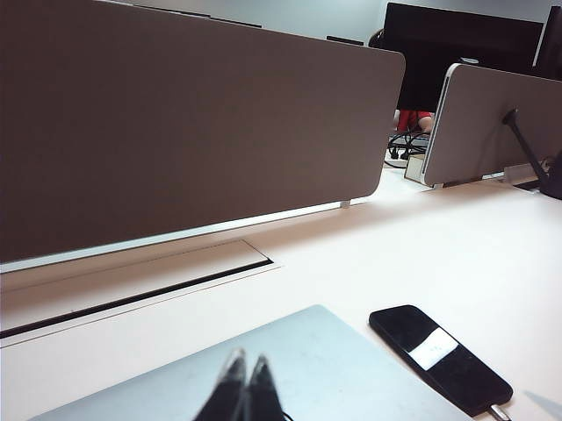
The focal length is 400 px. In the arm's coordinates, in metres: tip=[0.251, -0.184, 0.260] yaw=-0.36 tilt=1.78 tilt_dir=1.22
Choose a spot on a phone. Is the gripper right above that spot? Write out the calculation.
Phone: at (435, 355)
Spot straight below the gripper: below the image
Gap right in the image ≈ 0.196 m
Gap up in the image ≈ 0.312 m
Image right, in the arm's axes = (cos(yaw), sin(yaw)) = (cos(-0.36), sin(-0.36)) = (0.936, -0.352)
Image up, in the arm's axes = (-sin(yaw), cos(yaw)) = (0.352, 0.936)
Move = gap right × image right + gap up × image up = 0.196 × (0.936, -0.352) + 0.312 × (0.352, 0.936) = (0.293, 0.223) m
New position = tip + move = (0.251, -0.184) + (0.293, 0.223) = (0.544, 0.039) m
Length of the move = √(0.293² + 0.223²) = 0.368 m
Lined up (within 0.02 m)? 0.368 ≥ 0.02, so no
